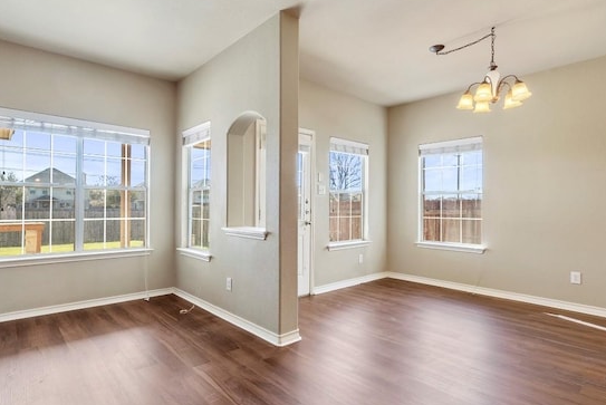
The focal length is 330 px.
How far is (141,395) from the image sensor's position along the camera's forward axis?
2024mm

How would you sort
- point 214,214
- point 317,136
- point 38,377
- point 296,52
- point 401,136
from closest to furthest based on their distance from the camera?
1. point 38,377
2. point 296,52
3. point 214,214
4. point 317,136
5. point 401,136

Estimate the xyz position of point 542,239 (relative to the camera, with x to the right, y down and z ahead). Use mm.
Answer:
(2948, 455, 4251)

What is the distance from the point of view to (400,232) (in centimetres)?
562

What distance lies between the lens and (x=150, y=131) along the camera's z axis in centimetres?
422

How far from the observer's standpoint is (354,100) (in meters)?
5.20

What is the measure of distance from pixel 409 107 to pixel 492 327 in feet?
11.6

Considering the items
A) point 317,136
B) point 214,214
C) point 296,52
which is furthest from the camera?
point 317,136

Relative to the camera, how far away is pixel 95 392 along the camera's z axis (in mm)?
2038

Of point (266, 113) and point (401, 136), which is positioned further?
point (401, 136)

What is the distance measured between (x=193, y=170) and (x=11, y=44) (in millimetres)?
2242

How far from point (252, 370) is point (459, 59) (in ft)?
12.7

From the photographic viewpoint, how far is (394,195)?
18.7 ft

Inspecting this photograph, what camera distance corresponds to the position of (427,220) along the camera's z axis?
540 centimetres

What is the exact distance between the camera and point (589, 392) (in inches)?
88.8

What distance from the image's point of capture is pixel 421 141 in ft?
17.7

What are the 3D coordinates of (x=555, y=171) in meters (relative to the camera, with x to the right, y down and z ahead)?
(3.04, -0.38, 4.18)

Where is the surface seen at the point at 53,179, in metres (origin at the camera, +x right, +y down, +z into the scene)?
(-2.84, -0.27, 3.56)

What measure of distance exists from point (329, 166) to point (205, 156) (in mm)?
1789

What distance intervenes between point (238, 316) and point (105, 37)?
3099 mm

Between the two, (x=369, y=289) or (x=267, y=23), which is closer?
(x=267, y=23)

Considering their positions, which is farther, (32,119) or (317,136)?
(317,136)

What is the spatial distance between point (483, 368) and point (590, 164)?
9.57 ft
